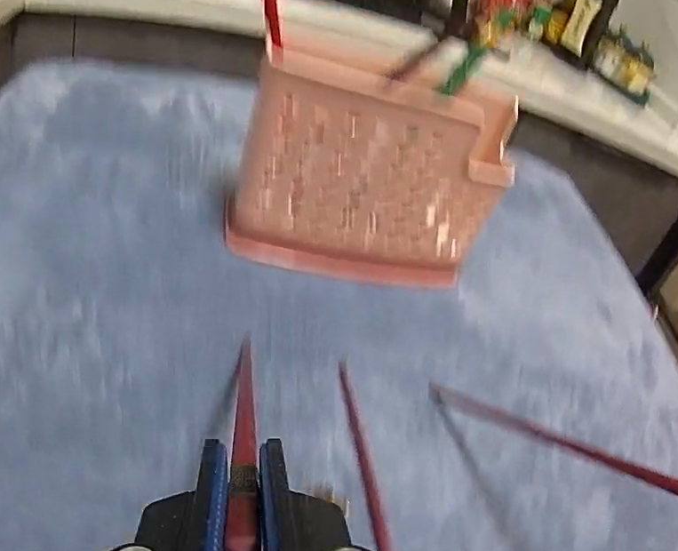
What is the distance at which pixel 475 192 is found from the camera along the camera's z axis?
0.375 metres

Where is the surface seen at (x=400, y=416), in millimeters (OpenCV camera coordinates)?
(39, 85, 326)

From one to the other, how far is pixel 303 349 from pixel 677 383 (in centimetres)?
38.3

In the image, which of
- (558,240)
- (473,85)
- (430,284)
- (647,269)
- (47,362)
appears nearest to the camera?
(47,362)

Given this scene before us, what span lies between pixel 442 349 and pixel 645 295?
1135 mm

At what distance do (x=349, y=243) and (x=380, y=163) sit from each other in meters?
0.068

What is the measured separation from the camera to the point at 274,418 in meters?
0.295

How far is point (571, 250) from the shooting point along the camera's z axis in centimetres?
55.5

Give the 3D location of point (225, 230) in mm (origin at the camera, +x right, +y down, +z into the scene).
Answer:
(-83, -34, 396)

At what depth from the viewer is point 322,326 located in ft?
1.174

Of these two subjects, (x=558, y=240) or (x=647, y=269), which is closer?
(x=558, y=240)

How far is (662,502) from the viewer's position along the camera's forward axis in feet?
1.122

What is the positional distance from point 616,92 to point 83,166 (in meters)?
1.181

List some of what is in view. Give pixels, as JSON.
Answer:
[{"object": "red chopstick", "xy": [243, 420]}]

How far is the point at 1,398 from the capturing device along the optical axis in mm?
244

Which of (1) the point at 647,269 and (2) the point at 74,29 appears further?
(1) the point at 647,269

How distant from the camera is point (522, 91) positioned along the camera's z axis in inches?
32.33

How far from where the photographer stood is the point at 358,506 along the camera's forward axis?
0.896ft
